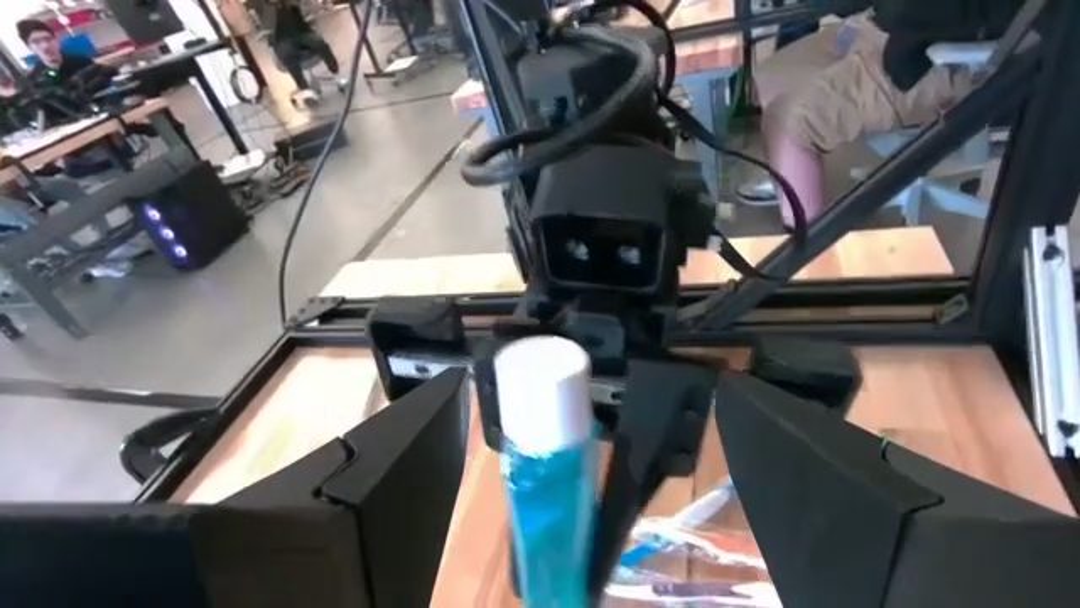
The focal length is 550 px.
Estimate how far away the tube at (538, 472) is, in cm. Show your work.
Actual size ≈ 2.5 cm
Edges: (502, 475), (598, 469)
Size in pixels = sqrt((598 - 502)^2 + (475 - 469)^2) = 96 px
Depth = focal length * actual size / size in pixels = 550 * 2.5 / 96 = 14.3 cm
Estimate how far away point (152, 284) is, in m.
3.072
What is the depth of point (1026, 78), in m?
0.330
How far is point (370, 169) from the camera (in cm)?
370.4
